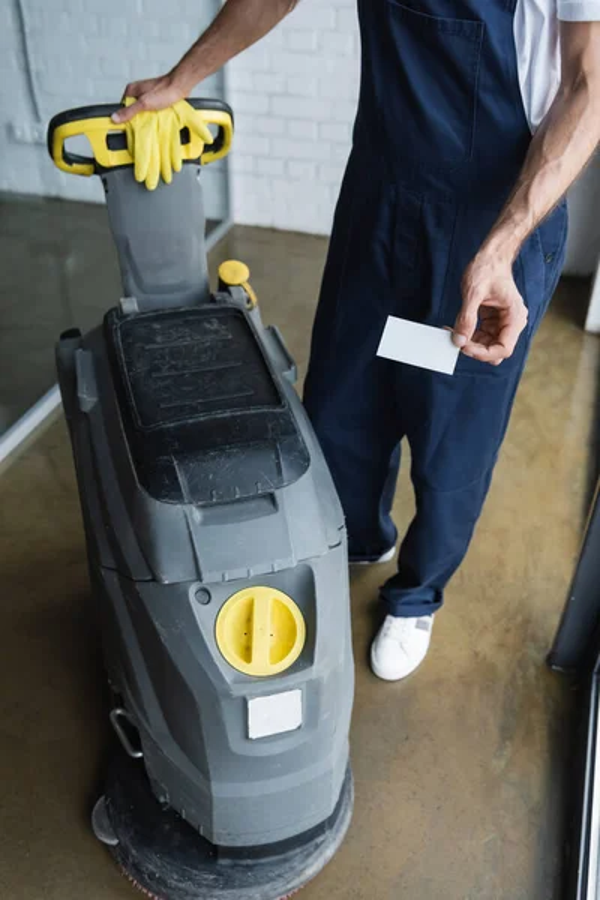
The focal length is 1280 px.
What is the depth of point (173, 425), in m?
1.721
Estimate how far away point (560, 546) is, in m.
2.664
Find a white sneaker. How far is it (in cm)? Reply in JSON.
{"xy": [401, 645], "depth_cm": 233.0}
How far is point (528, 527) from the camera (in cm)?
272.0
